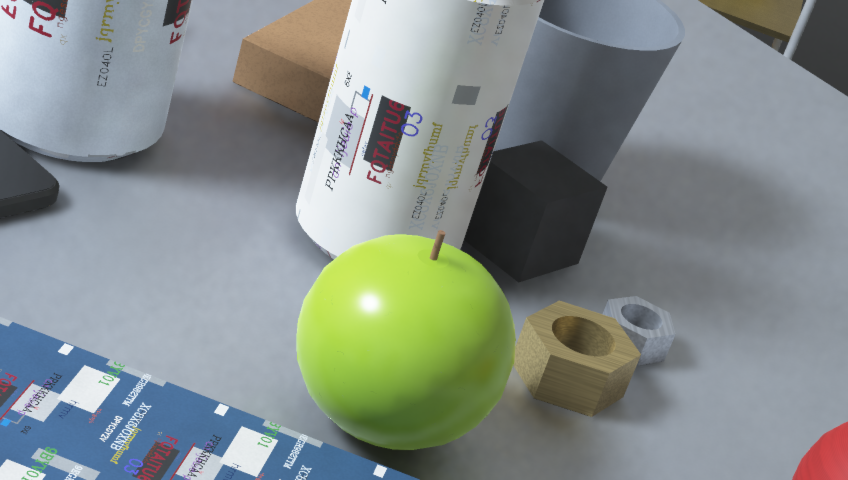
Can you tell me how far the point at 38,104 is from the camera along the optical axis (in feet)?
2.11

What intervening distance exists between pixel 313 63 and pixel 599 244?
0.490 ft

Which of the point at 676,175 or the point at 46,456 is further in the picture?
the point at 676,175

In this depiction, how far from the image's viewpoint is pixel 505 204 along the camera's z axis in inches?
26.46

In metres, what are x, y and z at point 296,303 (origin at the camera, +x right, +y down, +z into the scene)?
(-0.047, 0.023, 0.619)

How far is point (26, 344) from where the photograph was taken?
1.750 ft

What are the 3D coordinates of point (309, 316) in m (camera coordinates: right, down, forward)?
(-0.037, 0.025, 0.540)

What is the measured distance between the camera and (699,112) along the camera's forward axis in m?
0.87

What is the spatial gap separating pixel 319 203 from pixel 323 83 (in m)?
0.11

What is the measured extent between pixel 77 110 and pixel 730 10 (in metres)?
1.05

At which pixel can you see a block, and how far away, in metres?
[534, 211], 0.662 metres

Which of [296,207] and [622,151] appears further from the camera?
[622,151]

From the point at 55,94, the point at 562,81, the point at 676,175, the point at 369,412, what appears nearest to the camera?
the point at 369,412

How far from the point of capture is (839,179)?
2.786ft

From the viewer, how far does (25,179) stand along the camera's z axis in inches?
24.58

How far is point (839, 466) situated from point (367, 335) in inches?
6.19

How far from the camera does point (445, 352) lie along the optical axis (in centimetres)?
52.2

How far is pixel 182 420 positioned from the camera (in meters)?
0.52
